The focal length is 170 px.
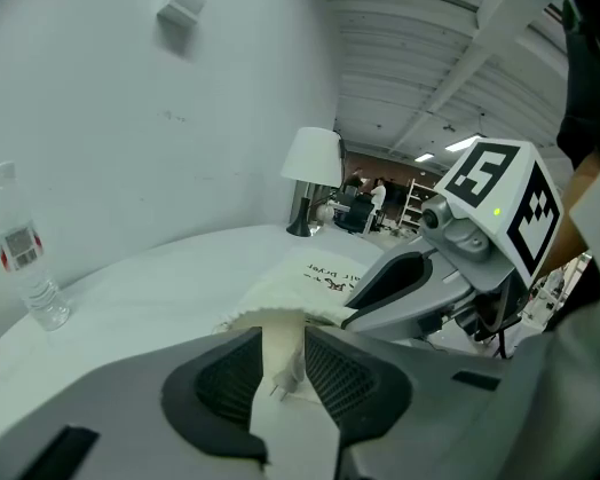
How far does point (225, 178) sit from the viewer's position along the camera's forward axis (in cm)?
51.8

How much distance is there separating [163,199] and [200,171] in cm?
13.7

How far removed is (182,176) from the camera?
1.203ft

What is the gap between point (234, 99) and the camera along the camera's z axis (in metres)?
0.426

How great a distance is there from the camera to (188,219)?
42.3 centimetres

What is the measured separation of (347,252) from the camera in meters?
0.571

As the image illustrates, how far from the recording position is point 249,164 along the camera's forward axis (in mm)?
614

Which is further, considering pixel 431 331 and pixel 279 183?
pixel 279 183

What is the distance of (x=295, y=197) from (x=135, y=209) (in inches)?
38.72

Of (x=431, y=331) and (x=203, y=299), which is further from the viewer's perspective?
(x=203, y=299)

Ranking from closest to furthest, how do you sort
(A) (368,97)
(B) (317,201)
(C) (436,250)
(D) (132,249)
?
(C) (436,250) < (D) (132,249) < (B) (317,201) < (A) (368,97)

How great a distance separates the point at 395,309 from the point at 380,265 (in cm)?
6.2

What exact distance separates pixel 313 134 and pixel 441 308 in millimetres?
526

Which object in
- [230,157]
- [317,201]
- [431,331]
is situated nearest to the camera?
[431,331]

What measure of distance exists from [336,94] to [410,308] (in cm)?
215.7

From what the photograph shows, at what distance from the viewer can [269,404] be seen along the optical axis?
0.138 metres

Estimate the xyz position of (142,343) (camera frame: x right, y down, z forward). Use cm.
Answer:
(-19.9, 13.2, 14.8)

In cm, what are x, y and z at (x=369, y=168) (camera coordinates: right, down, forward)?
(194.7, -198.0, 451.4)

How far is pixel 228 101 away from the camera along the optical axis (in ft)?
1.344

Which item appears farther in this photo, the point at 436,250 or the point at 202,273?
the point at 202,273

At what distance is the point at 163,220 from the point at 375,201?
12.977 feet

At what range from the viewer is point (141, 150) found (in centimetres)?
24.6

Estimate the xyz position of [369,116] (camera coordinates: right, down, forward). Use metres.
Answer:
(1.509, -2.632, 3.145)
